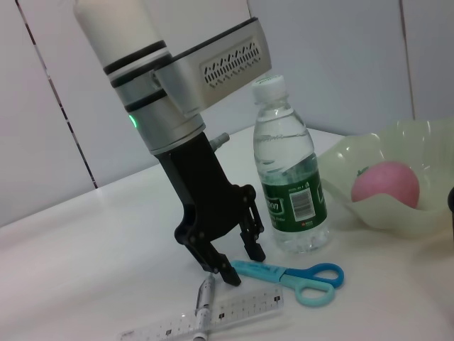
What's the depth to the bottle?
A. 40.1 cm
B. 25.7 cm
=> A
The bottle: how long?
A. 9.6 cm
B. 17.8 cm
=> B
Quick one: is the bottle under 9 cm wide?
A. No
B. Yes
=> B
